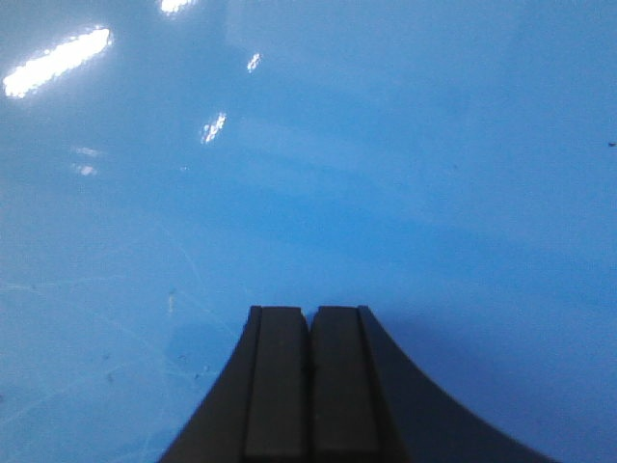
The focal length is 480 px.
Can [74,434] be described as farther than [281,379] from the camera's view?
Yes

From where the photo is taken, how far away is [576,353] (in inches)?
5.80

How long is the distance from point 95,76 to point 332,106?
0.235ft

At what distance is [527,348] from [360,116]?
8.8cm

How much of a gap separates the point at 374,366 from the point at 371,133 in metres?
0.08

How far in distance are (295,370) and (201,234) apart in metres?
0.07

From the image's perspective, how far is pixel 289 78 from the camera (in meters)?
0.15

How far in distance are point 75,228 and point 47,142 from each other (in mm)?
27

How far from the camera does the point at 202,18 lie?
14.6cm

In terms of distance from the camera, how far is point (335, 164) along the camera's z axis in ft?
0.48

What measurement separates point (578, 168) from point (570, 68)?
0.103 feet

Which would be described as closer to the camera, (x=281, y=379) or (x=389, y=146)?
(x=281, y=379)

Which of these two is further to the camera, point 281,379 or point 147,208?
point 147,208

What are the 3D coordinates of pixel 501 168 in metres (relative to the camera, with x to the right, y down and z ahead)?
(0.060, -0.015, 0.148)

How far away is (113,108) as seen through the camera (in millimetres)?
144

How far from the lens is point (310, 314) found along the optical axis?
0.14 metres

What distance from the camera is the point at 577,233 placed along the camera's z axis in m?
0.15

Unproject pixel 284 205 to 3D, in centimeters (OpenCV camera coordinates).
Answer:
(-0.7, -0.3, 14.4)

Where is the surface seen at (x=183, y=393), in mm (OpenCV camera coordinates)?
(-36, 51, 140)

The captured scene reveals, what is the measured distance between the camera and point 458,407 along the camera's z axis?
7.8 centimetres

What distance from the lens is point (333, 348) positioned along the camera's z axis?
0.09 meters
